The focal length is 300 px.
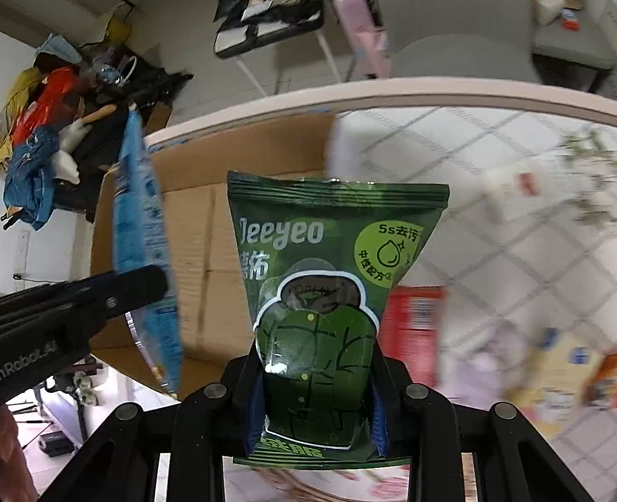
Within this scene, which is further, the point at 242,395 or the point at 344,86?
the point at 344,86

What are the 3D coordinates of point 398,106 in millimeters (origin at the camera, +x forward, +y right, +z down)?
(318, 107, -173)

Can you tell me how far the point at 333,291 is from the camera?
0.09 meters

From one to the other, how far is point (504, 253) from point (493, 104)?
179 millimetres

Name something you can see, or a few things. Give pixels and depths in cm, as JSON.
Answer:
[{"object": "white tissue pack", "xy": [511, 189], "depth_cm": 25.5}, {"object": "yellow packet", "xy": [555, 374], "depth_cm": 18.1}, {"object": "tiled-pattern table", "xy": [535, 160], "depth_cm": 24.8}, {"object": "red packet", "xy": [414, 316], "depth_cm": 26.5}, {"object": "green Jeeyeo wipes pack", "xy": [321, 267], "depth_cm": 8.7}]

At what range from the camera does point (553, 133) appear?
9.50 inches

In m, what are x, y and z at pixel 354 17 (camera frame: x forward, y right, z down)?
(0.736, 0.143, -0.746)

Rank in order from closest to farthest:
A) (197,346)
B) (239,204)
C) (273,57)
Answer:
(239,204) < (197,346) < (273,57)

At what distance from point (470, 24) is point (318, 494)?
1002mm

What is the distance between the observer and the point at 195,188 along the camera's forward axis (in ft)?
1.34

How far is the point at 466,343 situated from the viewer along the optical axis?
0.26 meters

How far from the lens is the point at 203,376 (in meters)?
0.30

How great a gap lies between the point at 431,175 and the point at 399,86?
12.7cm

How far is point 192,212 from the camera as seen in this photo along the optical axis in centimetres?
40.3

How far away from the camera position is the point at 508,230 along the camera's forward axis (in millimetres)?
256

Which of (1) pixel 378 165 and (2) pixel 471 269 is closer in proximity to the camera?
(2) pixel 471 269

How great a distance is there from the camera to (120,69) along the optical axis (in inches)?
58.16

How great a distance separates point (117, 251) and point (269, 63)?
5.077 ft
